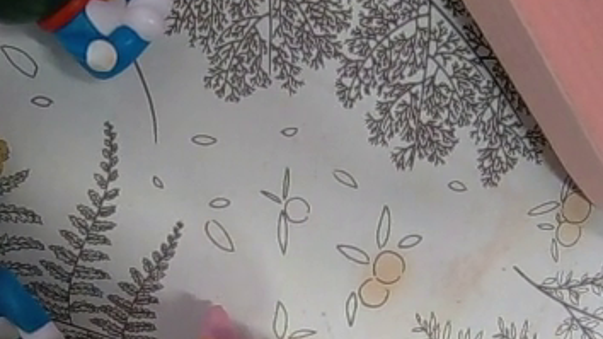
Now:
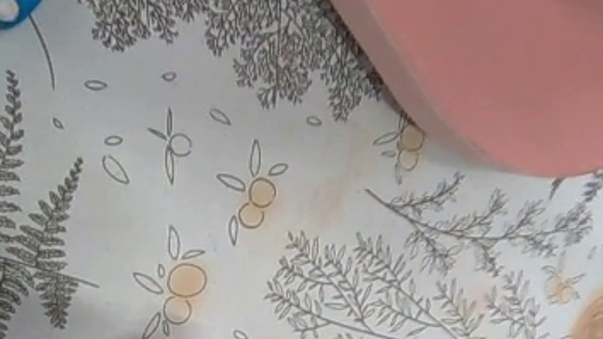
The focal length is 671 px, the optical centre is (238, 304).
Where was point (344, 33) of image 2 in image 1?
[503, 84]
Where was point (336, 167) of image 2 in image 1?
[480, 241]
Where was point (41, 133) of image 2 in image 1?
[138, 193]
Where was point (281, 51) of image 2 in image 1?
[425, 105]
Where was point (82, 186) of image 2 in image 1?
[180, 253]
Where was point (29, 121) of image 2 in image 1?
[126, 179]
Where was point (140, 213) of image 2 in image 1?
[244, 286]
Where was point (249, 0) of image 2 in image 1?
[391, 45]
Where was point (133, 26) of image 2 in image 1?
[252, 73]
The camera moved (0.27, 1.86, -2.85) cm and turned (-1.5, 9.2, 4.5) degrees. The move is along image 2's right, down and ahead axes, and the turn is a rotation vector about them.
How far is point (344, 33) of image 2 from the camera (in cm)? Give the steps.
Same point in image 1: (503, 84)
Lens distortion: small
Corrected for the turn = (503, 84) rotated by (1.5, -9.2, -4.5) degrees = (369, 60)
Disparity in y = 60 - 33 = 27 px
Pixels from centre = 60 - 304 = -244 px
Depth = (focal length * move down - pixels from centre * move ahead) / disparity = (671 * 1.86 - (-244) * (-2.85)) / 27 = (1248.06 - 695.4) / 27 = 552.66 / 27 = 20.5 cm
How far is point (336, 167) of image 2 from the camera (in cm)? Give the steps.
Same point in image 1: (480, 241)
Lens distortion: small
Corrected for the turn = (480, 241) rotated by (1.5, -9.2, -4.5) degrees = (359, 212)
Disparity in y = 212 - 167 = 45 px
Pixels from centre = 212 - 304 = -92 px
Depth = (focal length * move down - pixels from centre * move ahead) / disparity = (671 * 1.86 - (-92) * (-2.85)) / 45 = (1248.06 - 262.2) / 45 = 985.86 / 45 = 21.9 cm
